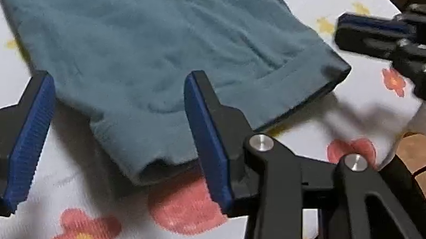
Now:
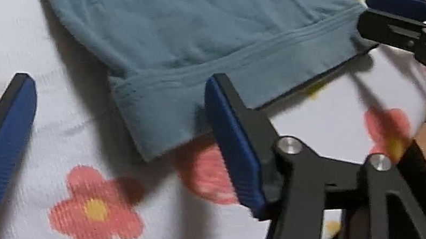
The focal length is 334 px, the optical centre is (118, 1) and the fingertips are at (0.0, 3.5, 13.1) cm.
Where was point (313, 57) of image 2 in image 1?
[275, 101]
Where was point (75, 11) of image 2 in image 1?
[59, 81]
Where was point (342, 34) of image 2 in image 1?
[309, 68]
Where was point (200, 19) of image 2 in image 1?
[166, 83]
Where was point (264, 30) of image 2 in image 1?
[227, 85]
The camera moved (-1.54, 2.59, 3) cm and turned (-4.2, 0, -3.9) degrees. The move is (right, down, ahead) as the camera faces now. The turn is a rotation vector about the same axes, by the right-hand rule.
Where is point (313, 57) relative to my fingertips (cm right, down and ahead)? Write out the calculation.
Match in image 1: (275, 101)
Lens distortion: too large to triangulate
Depth by eye ≈ 15.9 cm
Right of the camera ≈ 10.8 cm
Down from the camera ≈ 3.1 cm
Offset = (right, down, depth) − fingertips = (10.8, 3.1, 15.9) − (0.0, 3.5, 13.1) = (10.8, -0.4, 2.8) cm
Would the fingertips close on that exact spot? no
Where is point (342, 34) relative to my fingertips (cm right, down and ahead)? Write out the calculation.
Match in image 1: (309, 68)
Lens distortion: too large to triangulate
Depth by eye ≈ 17.7 cm
Right of the camera ≈ 14.3 cm
Down from the camera ≈ 2.1 cm
Offset = (right, down, depth) − fingertips = (14.3, 2.1, 17.7) − (0.0, 3.5, 13.1) = (14.3, -1.4, 4.6) cm
Would the fingertips close on that exact spot? no
